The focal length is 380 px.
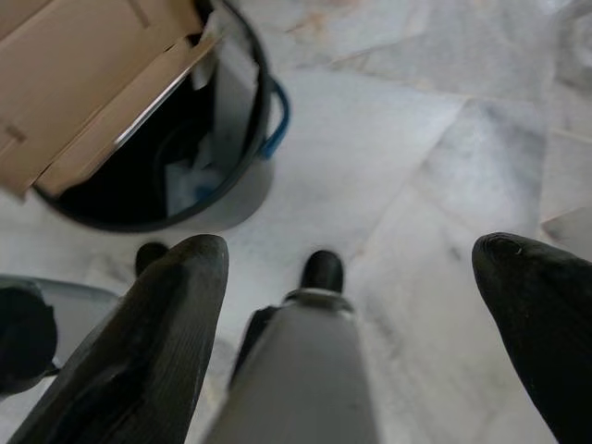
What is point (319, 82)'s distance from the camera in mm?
660

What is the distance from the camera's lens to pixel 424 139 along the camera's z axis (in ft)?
2.117

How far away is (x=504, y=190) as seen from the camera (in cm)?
63.1

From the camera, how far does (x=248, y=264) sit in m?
0.653

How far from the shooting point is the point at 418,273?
63.1 centimetres

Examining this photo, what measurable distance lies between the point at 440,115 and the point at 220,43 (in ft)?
1.347

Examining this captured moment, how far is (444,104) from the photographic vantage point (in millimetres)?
647

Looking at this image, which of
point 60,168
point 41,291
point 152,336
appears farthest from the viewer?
point 60,168

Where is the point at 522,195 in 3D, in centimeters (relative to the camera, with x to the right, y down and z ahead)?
(38.0, -3.4, 62.9)

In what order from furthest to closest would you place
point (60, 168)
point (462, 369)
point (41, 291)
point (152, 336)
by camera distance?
point (462, 369)
point (60, 168)
point (41, 291)
point (152, 336)

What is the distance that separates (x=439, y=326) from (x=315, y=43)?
0.529 metres

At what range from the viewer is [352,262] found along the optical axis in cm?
64.1

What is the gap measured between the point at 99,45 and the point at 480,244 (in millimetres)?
442

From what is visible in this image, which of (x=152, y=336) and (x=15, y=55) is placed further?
(x=15, y=55)

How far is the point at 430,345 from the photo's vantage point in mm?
620

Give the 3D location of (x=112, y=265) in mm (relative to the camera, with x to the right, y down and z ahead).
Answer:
(-343, 93, 703)

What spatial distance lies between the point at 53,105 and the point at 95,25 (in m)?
0.095

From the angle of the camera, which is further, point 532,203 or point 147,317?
point 532,203

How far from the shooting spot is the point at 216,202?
402 millimetres

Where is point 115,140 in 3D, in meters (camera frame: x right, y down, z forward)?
(-0.201, -0.085, 0.420)

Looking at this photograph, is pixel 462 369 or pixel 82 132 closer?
pixel 82 132

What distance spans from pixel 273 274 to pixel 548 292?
1.944 ft

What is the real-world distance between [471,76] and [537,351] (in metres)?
0.680
